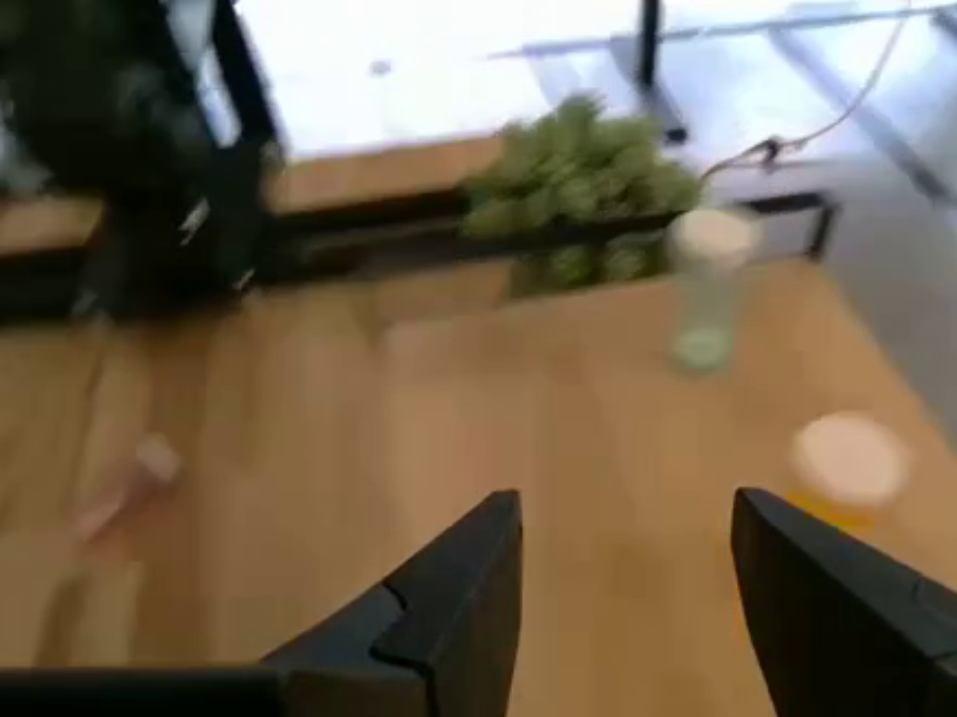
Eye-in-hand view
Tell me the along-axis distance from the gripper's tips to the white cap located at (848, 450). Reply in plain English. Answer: The fingertips would draw level with the white cap located at (848, 450) after a forward move of 6.8 cm.
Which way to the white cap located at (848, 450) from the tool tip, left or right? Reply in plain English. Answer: To bring the tool in line with the white cap located at (848, 450), nudge it right.
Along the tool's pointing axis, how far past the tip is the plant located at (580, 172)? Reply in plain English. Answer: Depth-wise, along the approach, the plant located at (580, 172) lies in front of the fingers by 33.2 cm.
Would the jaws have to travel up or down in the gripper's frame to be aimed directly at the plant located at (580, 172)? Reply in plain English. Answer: For pointing at the plant located at (580, 172), the required vertical shift in the gripper frame is up.
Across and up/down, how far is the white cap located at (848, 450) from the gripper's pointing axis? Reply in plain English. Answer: The alignment correction needed for the white cap located at (848, 450) in the gripper's own frame is 5.9 cm to the right and 2.1 cm down.
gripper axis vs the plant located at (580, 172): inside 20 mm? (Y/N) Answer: N
